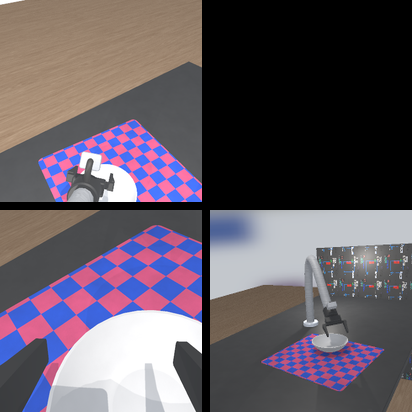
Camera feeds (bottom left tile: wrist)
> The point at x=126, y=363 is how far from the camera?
7.2 in
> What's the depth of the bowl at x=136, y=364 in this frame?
7.2 in
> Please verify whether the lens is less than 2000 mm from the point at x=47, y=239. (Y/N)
Y
